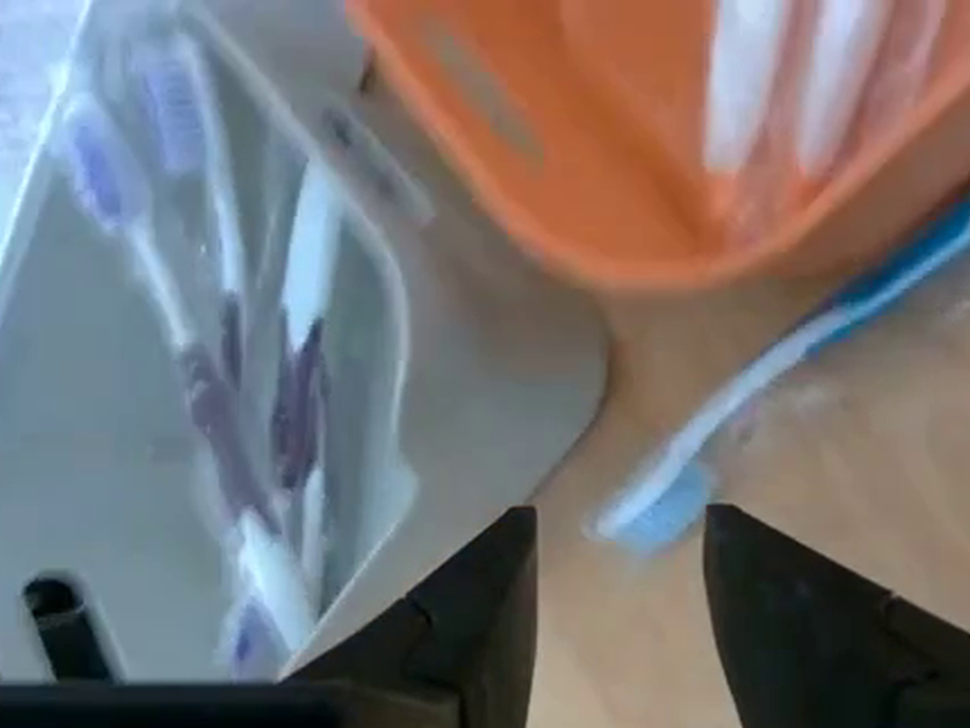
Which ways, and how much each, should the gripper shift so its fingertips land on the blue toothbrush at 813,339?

I'd say 0.048 m to the right, 0.014 m up and 0.059 m forward.

